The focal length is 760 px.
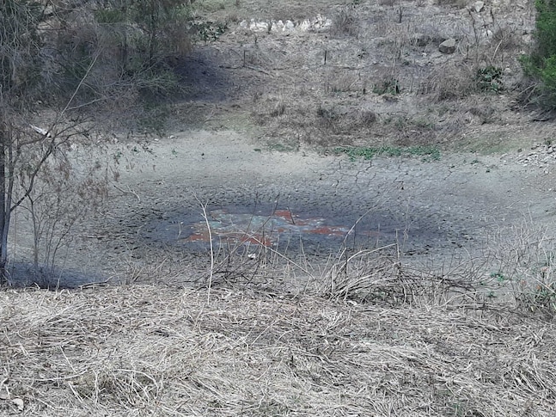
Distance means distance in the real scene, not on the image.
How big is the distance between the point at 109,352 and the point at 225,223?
28.1 ft

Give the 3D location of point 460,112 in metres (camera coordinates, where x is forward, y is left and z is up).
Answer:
(18.22, -4.30, 2.27)

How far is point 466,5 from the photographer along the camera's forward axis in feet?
74.6

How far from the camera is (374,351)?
4.60 m

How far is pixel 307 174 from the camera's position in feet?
52.6

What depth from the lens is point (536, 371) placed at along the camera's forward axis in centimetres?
447

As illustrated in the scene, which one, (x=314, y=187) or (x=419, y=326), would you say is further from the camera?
(x=314, y=187)

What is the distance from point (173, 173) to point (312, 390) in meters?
12.0

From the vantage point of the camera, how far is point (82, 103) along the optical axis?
8.76 m

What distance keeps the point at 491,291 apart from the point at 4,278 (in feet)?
19.0

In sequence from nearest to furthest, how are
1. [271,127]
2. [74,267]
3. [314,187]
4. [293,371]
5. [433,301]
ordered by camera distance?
[293,371]
[433,301]
[74,267]
[314,187]
[271,127]

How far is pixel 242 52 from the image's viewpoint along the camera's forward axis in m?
21.6

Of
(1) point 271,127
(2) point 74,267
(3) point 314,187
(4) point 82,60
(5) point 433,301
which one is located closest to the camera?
(5) point 433,301

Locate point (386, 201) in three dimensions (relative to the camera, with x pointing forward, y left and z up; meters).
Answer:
(14.06, -1.98, 0.13)

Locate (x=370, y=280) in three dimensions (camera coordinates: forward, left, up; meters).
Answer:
(5.79, -0.70, -0.54)

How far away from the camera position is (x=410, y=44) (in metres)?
21.1

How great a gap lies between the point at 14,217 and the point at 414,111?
10127 millimetres

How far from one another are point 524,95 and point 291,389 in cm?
1561

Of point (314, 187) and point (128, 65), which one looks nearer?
point (128, 65)

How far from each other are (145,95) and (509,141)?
9.52 meters

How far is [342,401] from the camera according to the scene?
4065 mm

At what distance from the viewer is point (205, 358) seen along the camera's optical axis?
4305mm

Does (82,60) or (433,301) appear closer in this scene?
(433,301)
